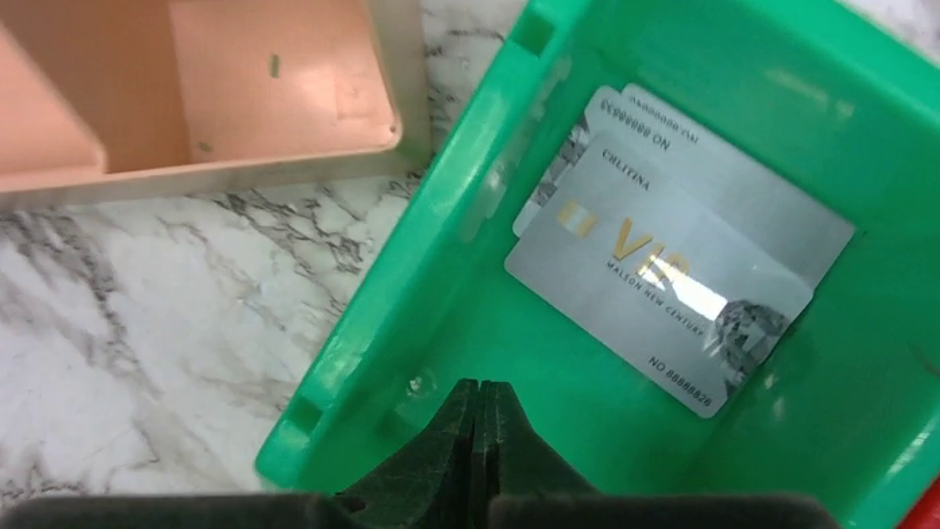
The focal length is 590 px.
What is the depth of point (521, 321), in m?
0.19
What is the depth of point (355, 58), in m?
0.19
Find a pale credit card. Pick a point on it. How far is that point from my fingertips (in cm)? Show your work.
Where the fingertips would meet: pixel (483, 392), depth: about 14.9 cm
Pale credit card: pixel (626, 255), depth: about 18.6 cm
Forward = object depth - fingertip depth = 18.6 - 14.9 = 3.7 cm
Right of the fingertips: about 4.4 cm
Down from the fingertips: about -3.9 cm
Total distance = sqrt(forward^2 + right^2 + down^2) = sqrt(3.7^2 + 4.4^2 + (-3.9)^2) = 6.9 cm
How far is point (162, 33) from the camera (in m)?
0.18
